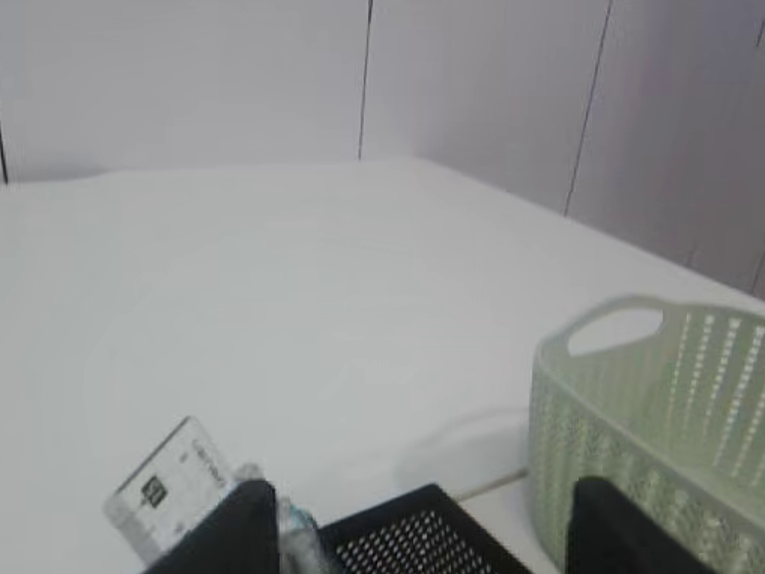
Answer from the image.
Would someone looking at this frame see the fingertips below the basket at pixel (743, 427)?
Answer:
Yes
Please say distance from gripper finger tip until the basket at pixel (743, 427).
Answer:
Approximately 0.305 m
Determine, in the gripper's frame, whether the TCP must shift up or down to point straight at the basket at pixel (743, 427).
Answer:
Down
